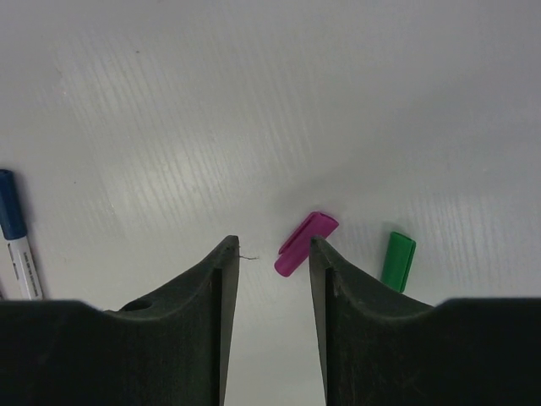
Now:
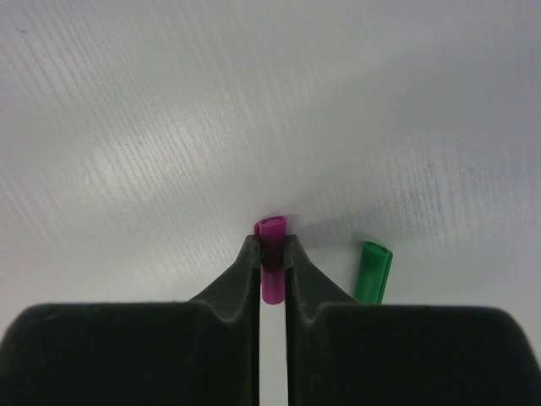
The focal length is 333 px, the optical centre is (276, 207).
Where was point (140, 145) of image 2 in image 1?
[213, 142]
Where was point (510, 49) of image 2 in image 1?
[514, 76]
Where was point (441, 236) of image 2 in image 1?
[458, 230]
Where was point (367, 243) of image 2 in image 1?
[394, 233]
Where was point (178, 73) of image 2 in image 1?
[250, 86]
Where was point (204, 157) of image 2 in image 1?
[264, 154]
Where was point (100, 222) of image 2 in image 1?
[172, 204]
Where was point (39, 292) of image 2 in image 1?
[112, 264]
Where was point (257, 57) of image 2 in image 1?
[312, 76]
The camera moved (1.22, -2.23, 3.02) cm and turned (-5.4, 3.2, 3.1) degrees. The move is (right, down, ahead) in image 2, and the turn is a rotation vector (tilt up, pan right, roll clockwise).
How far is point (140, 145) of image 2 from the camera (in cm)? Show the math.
Match in image 1: (213, 142)
Lens distortion: small
Without the rotation = (213, 142) rotated by (5.4, -3.2, -3.1) degrees = (187, 112)
Parallax in x = 187 - 140 = 47 px
Pixels from centre = 187 - 276 = -89 px
Depth = (focal length * move right - pixels from centre * move ahead) / parallax = (333 * 1.22 - (-89) * 3.02) / 47 = (406.26 - (-268.78)) / 47 = 675.04 / 47 = 14.4 cm
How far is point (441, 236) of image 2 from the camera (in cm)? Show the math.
Match in image 1: (458, 230)
Lens distortion: small
Without the rotation = (458, 230) rotated by (5.4, -3.2, -3.1) degrees = (435, 189)
Parallax in y = 189 - 236 = -47 px
Pixels from centre = 189 - 207 = -18 px
Depth = (focal length * move down - pixels from centre * move ahead) / parallax = (333 * (-2.23) - (-18) * 3.02) / (-47) = (-742.59 - (-54.36)) / (-47) = -688.23 / (-47) = 14.6 cm
